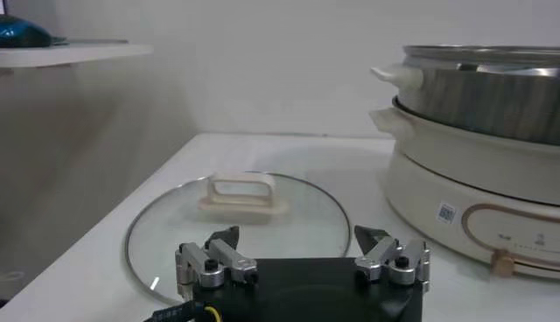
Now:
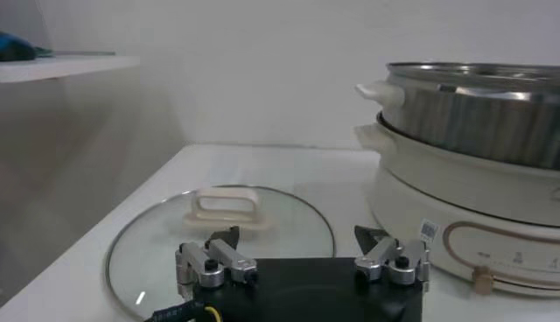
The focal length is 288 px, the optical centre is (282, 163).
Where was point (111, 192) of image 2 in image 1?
[124, 181]
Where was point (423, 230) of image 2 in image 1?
[441, 213]
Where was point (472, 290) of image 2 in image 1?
[491, 273]
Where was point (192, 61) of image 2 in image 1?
[203, 49]
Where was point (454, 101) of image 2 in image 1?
[475, 80]
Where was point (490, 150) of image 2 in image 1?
[513, 130]
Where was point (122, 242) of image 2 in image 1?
[139, 226]
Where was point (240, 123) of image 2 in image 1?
[251, 111]
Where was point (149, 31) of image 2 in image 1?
[159, 19]
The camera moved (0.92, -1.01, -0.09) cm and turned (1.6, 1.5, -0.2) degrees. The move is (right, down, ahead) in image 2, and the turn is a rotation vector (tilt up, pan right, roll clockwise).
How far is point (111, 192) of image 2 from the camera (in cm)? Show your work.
In image 1: (124, 181)
Lens distortion: small
With the camera's turn undone = (124, 181) rotated by (-1.6, -1.5, 0.2) degrees = (114, 189)
Shift in x = 114 − 111 = 3 px, too small to triangulate
Depth by eye ≈ 80.2 cm
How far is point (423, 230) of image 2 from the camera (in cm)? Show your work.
In image 1: (441, 213)
Lens distortion: small
With the camera's turn undone = (441, 213) rotated by (-1.6, -1.5, 0.2) degrees = (432, 221)
Shift in x = 432 − 423 = 9 px, too small to triangulate
Depth by eye ≈ 32.5 cm
